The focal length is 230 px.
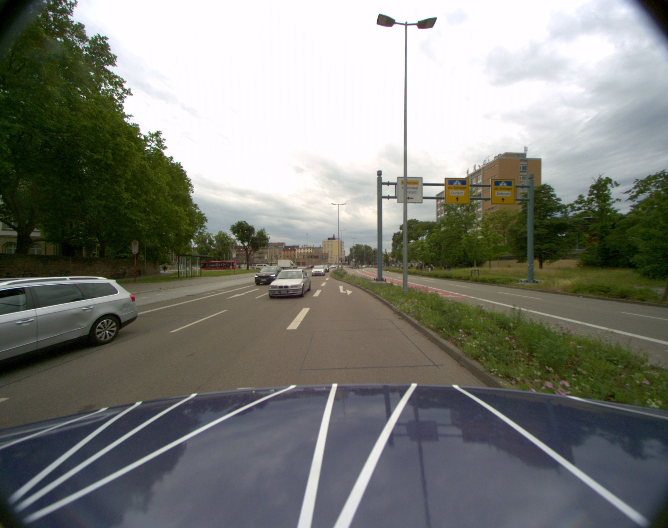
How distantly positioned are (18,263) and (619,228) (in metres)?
50.6

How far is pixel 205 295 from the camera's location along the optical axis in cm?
1482

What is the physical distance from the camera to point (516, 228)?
97.2ft

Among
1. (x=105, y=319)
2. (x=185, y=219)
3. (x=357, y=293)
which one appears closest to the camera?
(x=105, y=319)

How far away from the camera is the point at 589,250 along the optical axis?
28.2 metres

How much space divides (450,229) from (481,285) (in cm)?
2668

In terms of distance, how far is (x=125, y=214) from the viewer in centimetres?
1792

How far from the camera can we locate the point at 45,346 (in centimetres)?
404

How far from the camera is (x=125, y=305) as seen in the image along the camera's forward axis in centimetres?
568

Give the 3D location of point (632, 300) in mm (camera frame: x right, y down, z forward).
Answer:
(12973, 1460, 10228)

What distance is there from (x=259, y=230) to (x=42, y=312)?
5177 centimetres

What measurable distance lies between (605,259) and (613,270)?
20.6 ft

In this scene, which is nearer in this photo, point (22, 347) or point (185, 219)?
point (22, 347)

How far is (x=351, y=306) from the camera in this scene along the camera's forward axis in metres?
9.36

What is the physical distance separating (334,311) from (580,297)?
13.0 m

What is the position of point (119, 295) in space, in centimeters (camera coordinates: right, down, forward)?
(-519, 70, 564)

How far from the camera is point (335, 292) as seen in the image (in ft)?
46.8

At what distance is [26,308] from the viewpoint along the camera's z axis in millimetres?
4041

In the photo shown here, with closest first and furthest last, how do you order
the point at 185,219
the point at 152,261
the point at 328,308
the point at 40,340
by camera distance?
the point at 40,340
the point at 328,308
the point at 185,219
the point at 152,261

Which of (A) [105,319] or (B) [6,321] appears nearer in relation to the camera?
(B) [6,321]

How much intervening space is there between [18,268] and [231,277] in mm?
15996

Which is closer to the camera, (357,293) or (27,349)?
(27,349)

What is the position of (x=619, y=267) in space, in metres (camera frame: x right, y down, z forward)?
(31.94, 0.17, 26.40)
